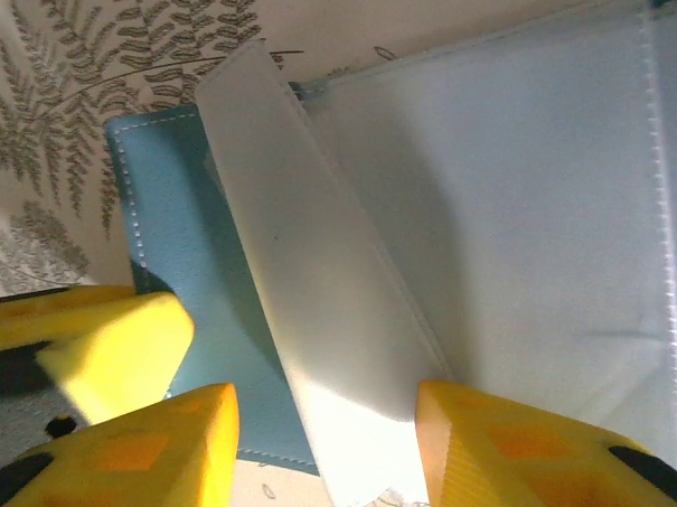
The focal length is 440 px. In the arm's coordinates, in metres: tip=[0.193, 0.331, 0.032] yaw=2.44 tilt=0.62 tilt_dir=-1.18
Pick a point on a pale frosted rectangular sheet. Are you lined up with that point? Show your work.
Pale frosted rectangular sheet: pixel (298, 240)
Spot straight below the gripper: (352, 382)
Error right in the picture: about -0.014 m
Error up in the picture: about 0.032 m
Picture right, in the arm's axes = (cos(yaw), sin(yaw)) = (cos(2.44), sin(2.44)) = (-0.764, 0.645)
Picture up, in the arm's axes = (-sin(yaw), cos(yaw)) = (-0.645, -0.764)
Move = error right * picture right + error up * picture up = -0.014 * (-0.764, 0.645) + 0.032 * (-0.645, -0.764) = (-0.010, -0.033) m
Target = tip + move = (0.193, 0.331) + (-0.010, -0.033) = (0.183, 0.298) m
Distance to move = sqrt((-0.010)^2 + (-0.033)^2) = 0.034 m
Lined up (within 0.02 m)? 0.034 >= 0.02, so no
